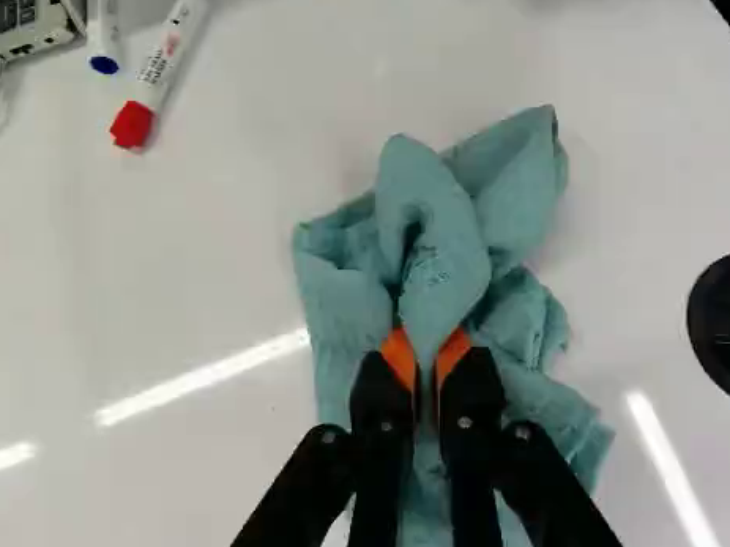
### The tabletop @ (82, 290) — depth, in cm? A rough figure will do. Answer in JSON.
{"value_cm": 26}

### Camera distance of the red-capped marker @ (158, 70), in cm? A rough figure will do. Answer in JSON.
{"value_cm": 27}

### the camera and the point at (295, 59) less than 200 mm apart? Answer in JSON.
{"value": false}

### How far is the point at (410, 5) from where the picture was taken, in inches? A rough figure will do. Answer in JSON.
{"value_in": 10}

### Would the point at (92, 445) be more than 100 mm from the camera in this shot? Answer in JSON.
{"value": true}

